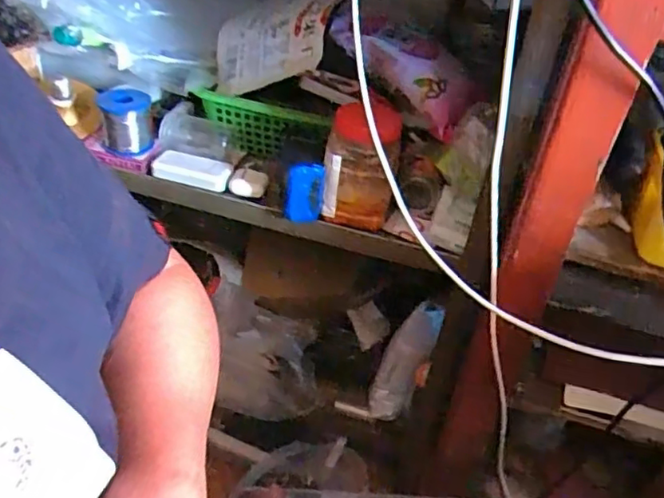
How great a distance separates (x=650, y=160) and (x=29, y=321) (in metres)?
0.479

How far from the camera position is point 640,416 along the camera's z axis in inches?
26.58

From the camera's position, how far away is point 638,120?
1.941ft

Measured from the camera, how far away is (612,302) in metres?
0.742

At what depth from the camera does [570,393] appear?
693 millimetres

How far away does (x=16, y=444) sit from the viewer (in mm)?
240

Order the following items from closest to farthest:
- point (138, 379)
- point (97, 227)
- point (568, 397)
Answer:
point (97, 227) < point (138, 379) < point (568, 397)

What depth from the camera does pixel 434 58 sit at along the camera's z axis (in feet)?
2.480

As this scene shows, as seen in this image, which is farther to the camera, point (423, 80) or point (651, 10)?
point (423, 80)

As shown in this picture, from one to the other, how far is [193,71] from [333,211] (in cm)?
26.3

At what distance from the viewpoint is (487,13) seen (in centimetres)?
83.6

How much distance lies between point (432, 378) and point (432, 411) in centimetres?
4.8

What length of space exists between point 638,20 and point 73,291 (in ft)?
1.265

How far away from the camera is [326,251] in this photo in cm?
92.1

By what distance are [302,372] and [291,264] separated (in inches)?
6.50

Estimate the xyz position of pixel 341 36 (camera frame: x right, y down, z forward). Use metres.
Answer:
(0.011, -0.259, 0.744)

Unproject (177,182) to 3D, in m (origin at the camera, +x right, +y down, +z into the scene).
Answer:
(-0.186, -0.080, 0.737)

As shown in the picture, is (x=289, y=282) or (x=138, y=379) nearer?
(x=138, y=379)

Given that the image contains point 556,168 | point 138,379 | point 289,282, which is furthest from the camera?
point 289,282

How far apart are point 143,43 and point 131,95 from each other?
7.1cm

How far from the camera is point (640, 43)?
41.1 centimetres

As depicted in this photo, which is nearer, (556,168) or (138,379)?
(138,379)

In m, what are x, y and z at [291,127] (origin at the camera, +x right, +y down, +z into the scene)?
(-0.049, -0.148, 0.746)
